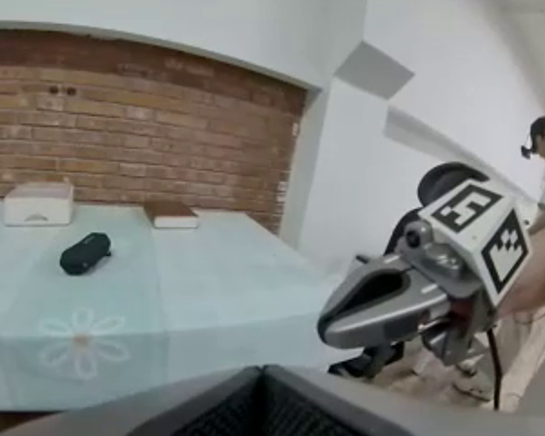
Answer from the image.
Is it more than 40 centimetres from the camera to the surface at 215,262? yes
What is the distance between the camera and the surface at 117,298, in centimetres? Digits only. 45.0
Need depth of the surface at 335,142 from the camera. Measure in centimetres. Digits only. 129.5
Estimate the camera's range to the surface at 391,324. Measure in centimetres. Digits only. 20.1
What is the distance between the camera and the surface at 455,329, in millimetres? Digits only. 209
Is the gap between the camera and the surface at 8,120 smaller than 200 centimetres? yes
